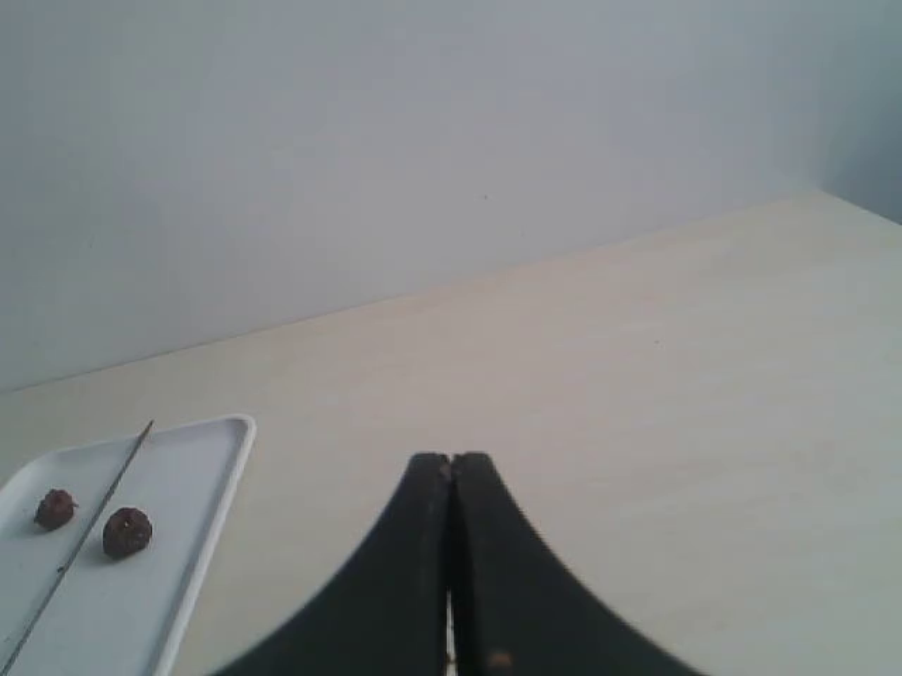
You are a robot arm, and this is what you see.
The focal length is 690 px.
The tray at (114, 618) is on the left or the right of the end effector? left
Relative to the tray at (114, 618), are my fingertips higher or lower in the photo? higher
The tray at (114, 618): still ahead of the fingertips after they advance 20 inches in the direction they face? no
